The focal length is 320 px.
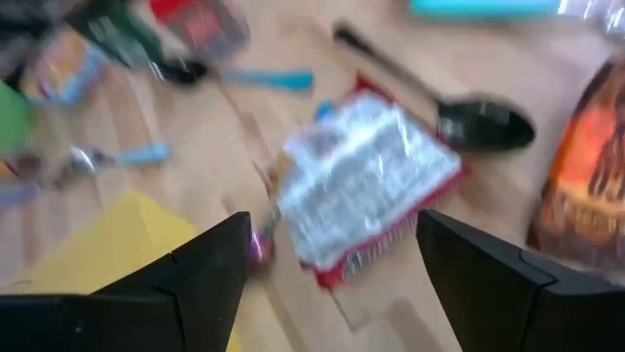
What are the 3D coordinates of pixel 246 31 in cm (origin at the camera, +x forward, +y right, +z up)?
(35.2, -7.2, 15.8)

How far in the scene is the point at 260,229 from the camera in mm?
266

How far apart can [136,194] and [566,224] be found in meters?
0.292

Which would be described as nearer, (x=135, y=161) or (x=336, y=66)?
(x=336, y=66)

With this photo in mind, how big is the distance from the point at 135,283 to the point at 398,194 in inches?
5.44

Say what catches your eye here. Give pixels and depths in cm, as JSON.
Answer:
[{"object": "orange-brown packet", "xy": [586, 176], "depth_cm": 18.2}, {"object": "silver-and-red snack packet", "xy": [371, 181], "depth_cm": 17.4}]

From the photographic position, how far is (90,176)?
380 mm

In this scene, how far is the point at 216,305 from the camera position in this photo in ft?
0.257

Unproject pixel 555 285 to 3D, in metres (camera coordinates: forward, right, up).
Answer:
(0.062, 0.048, -0.022)

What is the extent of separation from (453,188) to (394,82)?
10.3 cm

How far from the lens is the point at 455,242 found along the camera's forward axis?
3.56 inches

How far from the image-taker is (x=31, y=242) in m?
0.377

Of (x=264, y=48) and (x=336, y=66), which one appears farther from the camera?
(x=264, y=48)

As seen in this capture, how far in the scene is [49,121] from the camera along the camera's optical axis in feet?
1.512

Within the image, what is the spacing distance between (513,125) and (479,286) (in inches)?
6.13

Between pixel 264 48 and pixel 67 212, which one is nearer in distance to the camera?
pixel 264 48

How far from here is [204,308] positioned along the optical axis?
0.072m

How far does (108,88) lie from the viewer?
0.433 m
